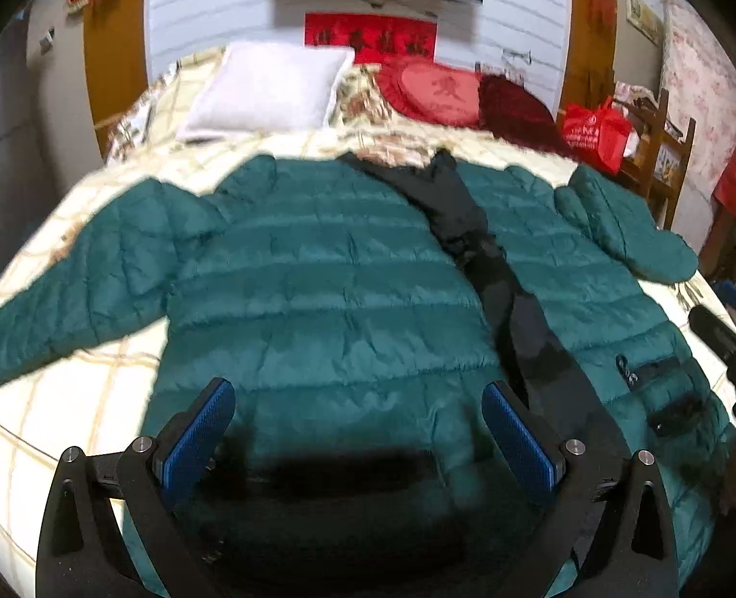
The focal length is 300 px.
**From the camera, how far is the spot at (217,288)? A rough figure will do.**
18 cm

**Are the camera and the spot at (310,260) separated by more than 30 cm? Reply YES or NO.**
NO

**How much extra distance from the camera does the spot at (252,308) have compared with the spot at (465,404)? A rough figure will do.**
4 cm

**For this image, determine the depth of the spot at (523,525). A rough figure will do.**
9 cm

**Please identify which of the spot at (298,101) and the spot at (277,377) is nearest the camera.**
the spot at (277,377)

